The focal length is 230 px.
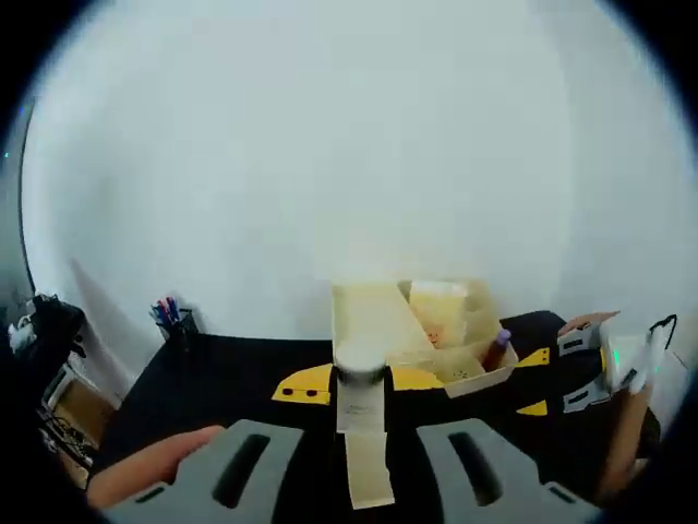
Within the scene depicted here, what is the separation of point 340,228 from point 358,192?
0.075 metres

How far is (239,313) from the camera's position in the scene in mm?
478

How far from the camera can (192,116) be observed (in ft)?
1.026

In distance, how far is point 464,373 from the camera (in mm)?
396

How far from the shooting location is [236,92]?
1.021 feet

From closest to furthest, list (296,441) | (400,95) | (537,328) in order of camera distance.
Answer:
(296,441), (400,95), (537,328)

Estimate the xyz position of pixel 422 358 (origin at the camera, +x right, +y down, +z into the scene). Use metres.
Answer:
(0.094, 0.133, 0.288)

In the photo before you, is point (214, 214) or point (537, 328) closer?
point (214, 214)

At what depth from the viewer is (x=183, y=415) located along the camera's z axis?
0.257m

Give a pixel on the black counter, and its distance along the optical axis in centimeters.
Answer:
(230,378), 37.3 centimeters

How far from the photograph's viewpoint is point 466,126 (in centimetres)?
37.1

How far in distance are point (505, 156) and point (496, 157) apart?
2.9 centimetres

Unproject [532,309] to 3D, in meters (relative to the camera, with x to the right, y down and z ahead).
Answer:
(0.580, 0.155, 0.572)

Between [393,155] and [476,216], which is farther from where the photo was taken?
[476,216]

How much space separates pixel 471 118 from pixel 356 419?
521mm

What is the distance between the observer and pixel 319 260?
0.450 metres

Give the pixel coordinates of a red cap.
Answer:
(503, 334)

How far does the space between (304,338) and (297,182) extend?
344mm

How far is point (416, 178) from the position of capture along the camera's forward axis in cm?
40.7

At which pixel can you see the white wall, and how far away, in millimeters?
[328,142], 371 millimeters
